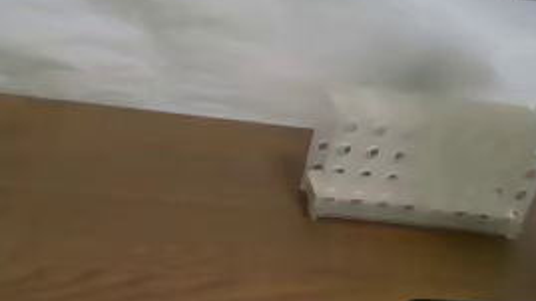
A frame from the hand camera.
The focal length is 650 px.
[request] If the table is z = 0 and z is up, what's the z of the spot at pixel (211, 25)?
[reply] Approx. 9 centimetres.
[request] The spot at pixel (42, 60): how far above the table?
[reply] Approx. 3 centimetres.
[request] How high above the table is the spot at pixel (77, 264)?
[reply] Approx. 0 centimetres.
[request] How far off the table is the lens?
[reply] Approx. 25 centimetres.
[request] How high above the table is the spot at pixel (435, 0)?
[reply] Approx. 14 centimetres.
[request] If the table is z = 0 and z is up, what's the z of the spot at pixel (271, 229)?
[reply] Approx. 0 centimetres.
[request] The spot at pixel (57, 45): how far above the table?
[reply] Approx. 5 centimetres.
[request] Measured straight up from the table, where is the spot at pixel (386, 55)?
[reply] Approx. 9 centimetres.
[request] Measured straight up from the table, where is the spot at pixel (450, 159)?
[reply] Approx. 7 centimetres.
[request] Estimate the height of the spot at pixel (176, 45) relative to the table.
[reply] Approx. 7 centimetres.
